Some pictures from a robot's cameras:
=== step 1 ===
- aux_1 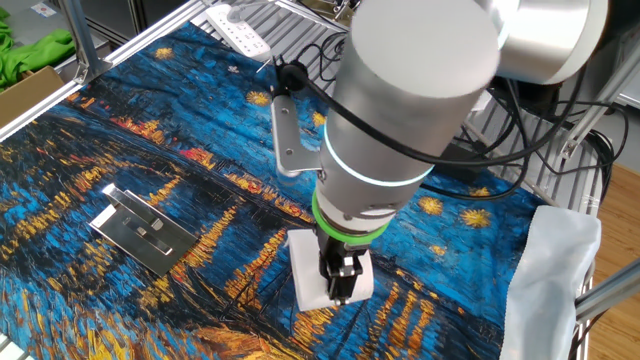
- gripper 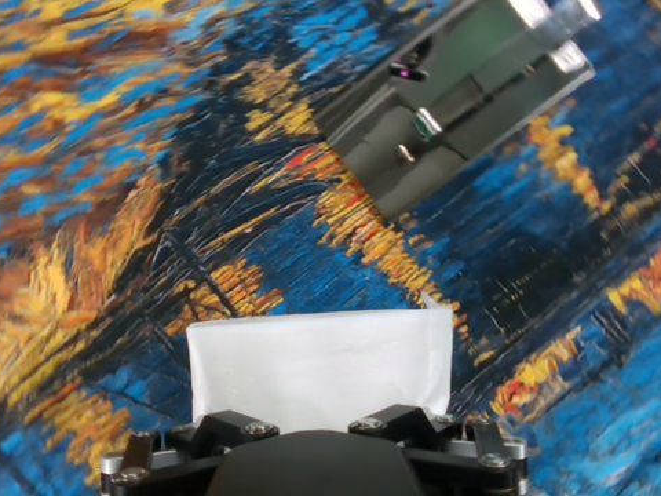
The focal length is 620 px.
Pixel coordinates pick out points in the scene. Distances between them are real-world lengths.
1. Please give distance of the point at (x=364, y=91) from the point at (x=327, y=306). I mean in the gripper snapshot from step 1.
About 15.8 centimetres.
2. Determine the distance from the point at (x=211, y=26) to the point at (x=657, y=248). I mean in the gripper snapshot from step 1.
About 36.7 centimetres.
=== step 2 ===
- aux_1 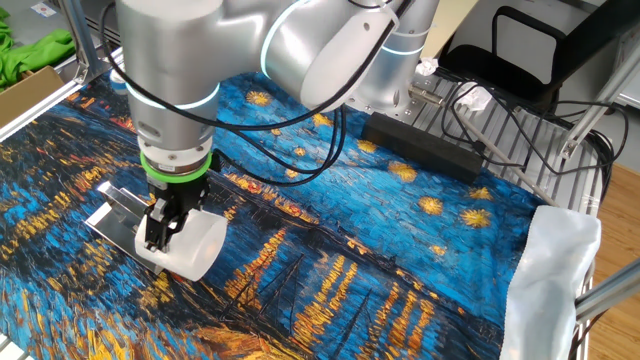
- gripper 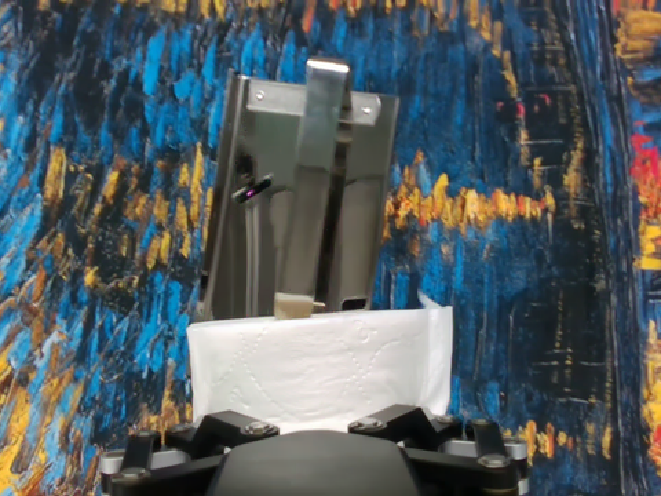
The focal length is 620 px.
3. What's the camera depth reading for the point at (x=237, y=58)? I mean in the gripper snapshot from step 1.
About 44.3 centimetres.
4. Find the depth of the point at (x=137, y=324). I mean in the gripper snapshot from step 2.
About 36.4 centimetres.
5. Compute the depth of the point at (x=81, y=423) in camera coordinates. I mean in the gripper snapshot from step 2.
About 35.8 centimetres.
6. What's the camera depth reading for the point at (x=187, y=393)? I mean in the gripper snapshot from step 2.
About 36.2 centimetres.
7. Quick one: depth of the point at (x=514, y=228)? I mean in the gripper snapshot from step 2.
About 37.9 centimetres.
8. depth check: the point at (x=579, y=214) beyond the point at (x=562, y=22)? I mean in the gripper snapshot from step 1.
Yes.
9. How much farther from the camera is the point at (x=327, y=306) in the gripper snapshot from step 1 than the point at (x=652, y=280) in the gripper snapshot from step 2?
8.0 centimetres.
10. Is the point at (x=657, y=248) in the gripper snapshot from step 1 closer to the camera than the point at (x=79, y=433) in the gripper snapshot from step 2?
No.
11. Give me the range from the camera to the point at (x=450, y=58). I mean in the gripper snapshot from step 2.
About 38.7 centimetres.
